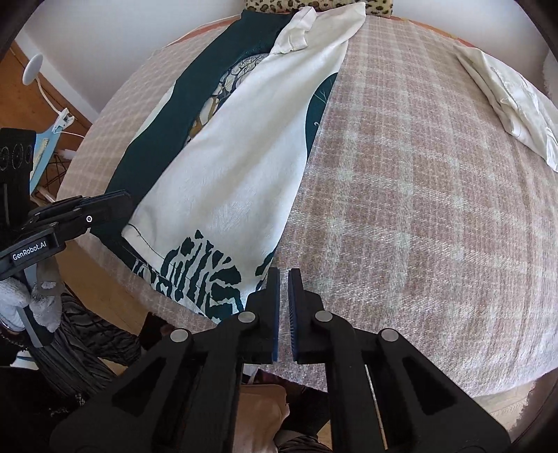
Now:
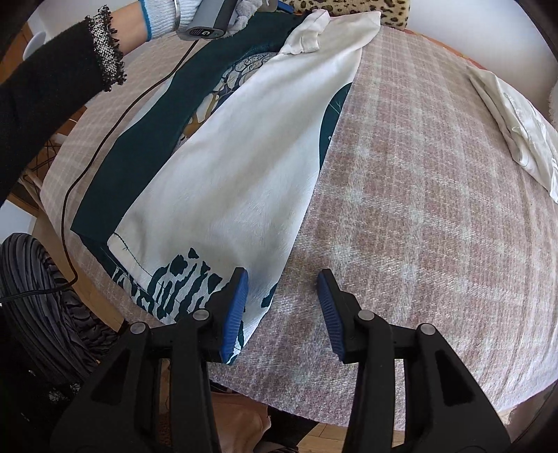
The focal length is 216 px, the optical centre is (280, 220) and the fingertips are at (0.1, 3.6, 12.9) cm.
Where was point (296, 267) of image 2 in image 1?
[296, 241]
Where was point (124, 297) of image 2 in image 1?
[144, 286]
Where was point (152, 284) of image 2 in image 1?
[164, 266]
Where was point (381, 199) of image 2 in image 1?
[370, 176]
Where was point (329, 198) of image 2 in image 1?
[323, 179]
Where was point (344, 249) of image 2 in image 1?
[338, 223]
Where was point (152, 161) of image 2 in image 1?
[161, 161]
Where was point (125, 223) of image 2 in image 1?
[138, 214]
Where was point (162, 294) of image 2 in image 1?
[174, 274]
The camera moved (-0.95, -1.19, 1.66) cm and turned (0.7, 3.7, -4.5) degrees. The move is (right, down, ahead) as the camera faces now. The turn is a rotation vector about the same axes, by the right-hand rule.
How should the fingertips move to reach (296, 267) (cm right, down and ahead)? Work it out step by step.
Same point in image 1: (296, 241)
Lens distortion: small
Corrected for the turn = (296, 241) rotated by (-0.7, -3.7, 4.5) degrees = (280, 244)
Disparity in y = 244 − 267 = -23 px
Pixels from centre = 244 − 220 = 24 px
Depth = (focal length × move down − pixels from centre × move ahead) ÷ disparity = (216 × (-1.19) − 24 × 1.66) ÷ (-23) = (-257.04 − 39.84) ÷ (-23) = -296.88 ÷ (-23) = 12.9 cm
Right of the camera = (x − centre x) × depth ÷ focal length = (296 − 280) × 12.9 ÷ 216 = 1.0 cm
Down from the camera = (y − centre y) × depth ÷ focal length = (267 − 220) × 12.9 ÷ 216 = 2.8 cm
Offset = (right, down, depth) − fingertips = (1.0, 2.8, 12.9) − (0.1, 3.6, 12.9) = (0.9, -0.8, 0.0) cm
Between the fingers? yes
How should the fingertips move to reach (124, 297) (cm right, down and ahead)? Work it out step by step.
Same point in image 1: (144, 286)
Lens distortion: too large to triangulate
Estimated depth ≈ 13.5 cm
Right of the camera ≈ -12.9 cm
Down from the camera ≈ 6.4 cm
Offset = (right, down, depth) − fingertips = (-12.9, 6.4, 13.5) − (0.1, 3.6, 12.9) = (-13.0, 2.8, 0.6) cm
Between the fingers? no
